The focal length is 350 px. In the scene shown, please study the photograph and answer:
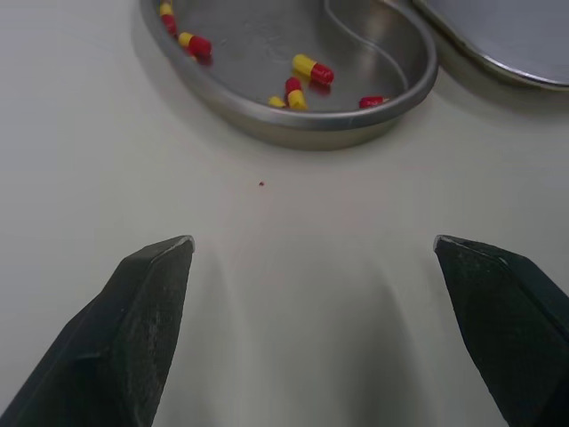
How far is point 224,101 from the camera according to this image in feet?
0.46

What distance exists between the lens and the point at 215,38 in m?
0.19

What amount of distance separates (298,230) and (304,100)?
0.07 m

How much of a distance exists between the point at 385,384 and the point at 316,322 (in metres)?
0.03

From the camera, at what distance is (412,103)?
145 mm

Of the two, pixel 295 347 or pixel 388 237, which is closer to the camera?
pixel 295 347

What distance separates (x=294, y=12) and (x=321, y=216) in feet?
0.43

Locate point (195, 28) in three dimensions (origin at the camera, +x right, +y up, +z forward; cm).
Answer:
(-5.0, 10.1, 18.9)

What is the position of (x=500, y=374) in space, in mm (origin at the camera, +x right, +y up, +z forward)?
(45, -34, 73)

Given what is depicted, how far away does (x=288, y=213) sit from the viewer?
13.7 centimetres

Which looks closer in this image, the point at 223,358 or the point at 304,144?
the point at 223,358

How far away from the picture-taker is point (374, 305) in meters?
0.12

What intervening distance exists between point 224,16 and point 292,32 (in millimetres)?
40

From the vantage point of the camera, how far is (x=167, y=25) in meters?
0.17

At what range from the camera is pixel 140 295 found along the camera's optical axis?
0.215 ft

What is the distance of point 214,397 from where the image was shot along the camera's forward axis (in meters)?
0.10

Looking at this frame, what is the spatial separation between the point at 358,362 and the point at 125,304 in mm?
79

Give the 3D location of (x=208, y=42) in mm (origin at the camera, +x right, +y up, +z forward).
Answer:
(-40, 86, 176)

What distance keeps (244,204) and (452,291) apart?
0.08m

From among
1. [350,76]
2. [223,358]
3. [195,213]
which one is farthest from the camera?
[350,76]

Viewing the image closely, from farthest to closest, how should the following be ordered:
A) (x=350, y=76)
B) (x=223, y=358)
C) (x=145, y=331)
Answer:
(x=350, y=76) → (x=223, y=358) → (x=145, y=331)

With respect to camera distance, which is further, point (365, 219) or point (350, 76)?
point (350, 76)

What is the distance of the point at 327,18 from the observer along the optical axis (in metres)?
0.20
